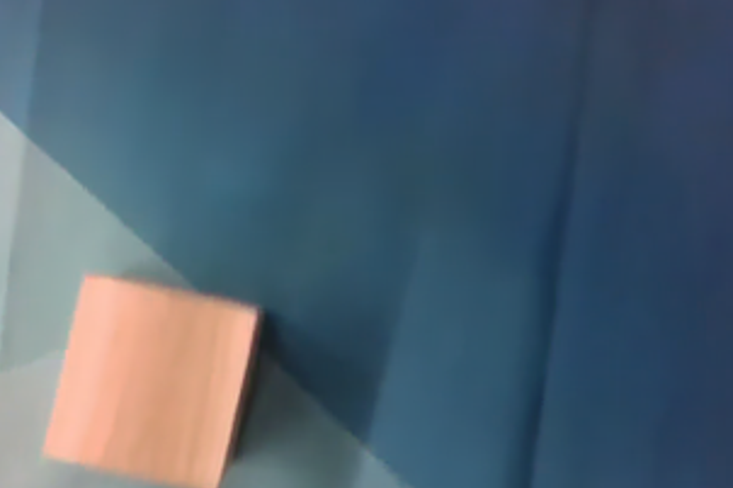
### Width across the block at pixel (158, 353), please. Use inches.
2.3

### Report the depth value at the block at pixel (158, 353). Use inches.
13.8

